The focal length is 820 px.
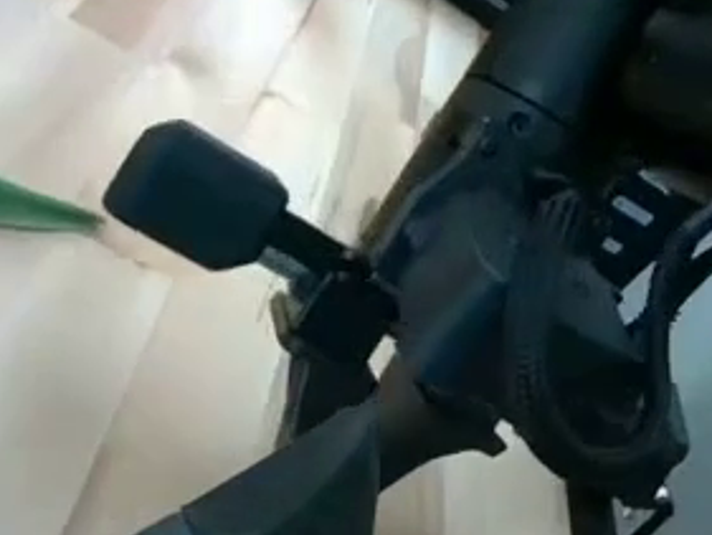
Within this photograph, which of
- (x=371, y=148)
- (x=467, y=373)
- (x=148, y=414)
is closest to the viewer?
(x=467, y=373)

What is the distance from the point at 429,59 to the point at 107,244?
12.87 inches

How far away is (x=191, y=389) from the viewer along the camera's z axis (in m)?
0.294

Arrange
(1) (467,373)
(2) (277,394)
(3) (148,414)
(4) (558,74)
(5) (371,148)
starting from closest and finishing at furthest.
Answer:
(1) (467,373) → (4) (558,74) → (3) (148,414) → (2) (277,394) → (5) (371,148)

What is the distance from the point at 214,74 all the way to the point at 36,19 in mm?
80

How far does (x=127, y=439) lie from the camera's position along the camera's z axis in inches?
10.65

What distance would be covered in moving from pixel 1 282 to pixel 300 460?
0.736 feet

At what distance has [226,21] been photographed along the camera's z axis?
46.8cm

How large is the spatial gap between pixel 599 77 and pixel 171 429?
0.571 ft

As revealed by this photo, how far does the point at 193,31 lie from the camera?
44.6 centimetres

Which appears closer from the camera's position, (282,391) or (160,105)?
(282,391)

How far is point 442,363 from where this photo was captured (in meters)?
0.197

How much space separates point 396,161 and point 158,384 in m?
0.219

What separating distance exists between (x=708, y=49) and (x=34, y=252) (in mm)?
227

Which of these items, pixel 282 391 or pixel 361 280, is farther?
pixel 282 391

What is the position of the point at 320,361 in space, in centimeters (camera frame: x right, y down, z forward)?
(-0.9, 2.7, 24.2)

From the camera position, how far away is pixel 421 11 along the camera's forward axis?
0.628 metres

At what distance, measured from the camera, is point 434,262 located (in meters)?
0.217

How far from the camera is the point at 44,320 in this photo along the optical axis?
0.285 meters

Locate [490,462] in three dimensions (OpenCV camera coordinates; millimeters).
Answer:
(57, 83, 342)

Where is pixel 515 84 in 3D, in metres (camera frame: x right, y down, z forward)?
(0.044, -0.050, 0.222)

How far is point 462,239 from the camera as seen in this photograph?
0.212 metres

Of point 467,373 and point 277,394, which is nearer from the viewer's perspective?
point 467,373
